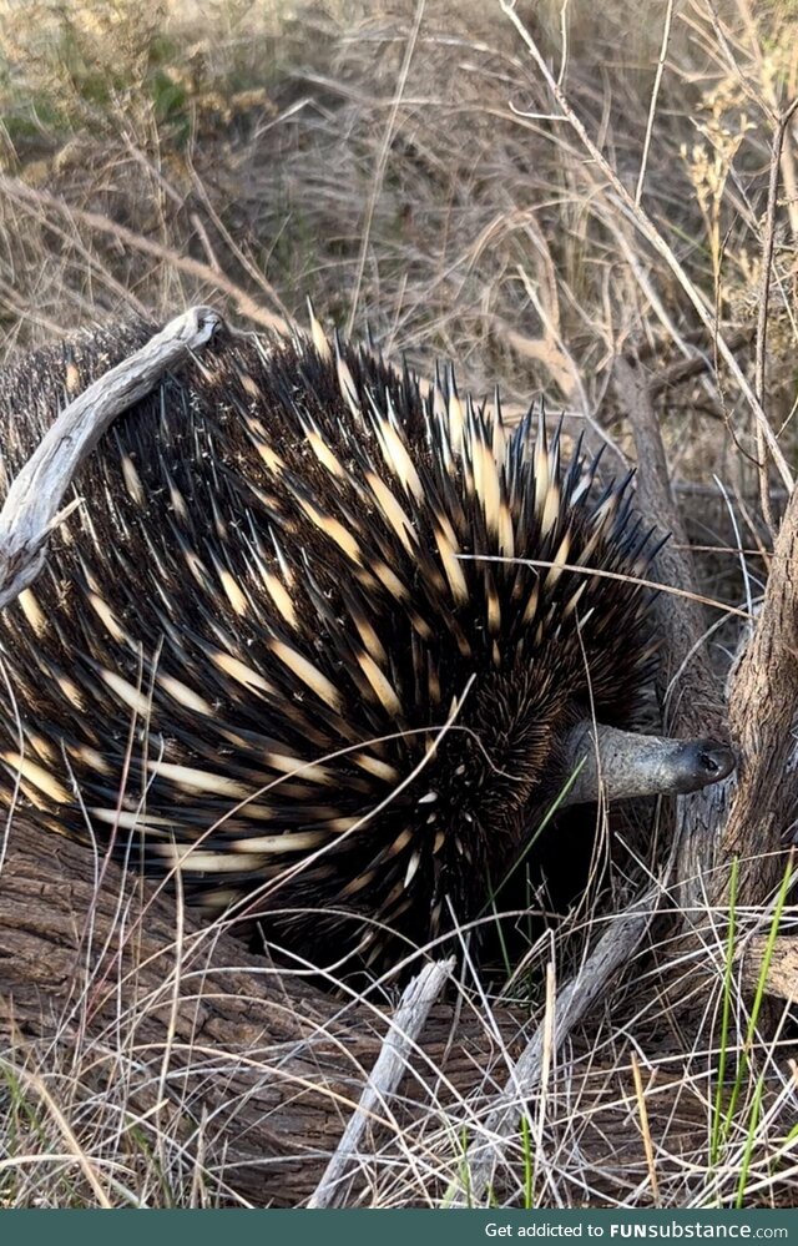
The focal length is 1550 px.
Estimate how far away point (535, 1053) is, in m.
0.48
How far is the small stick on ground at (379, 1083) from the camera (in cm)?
46.1
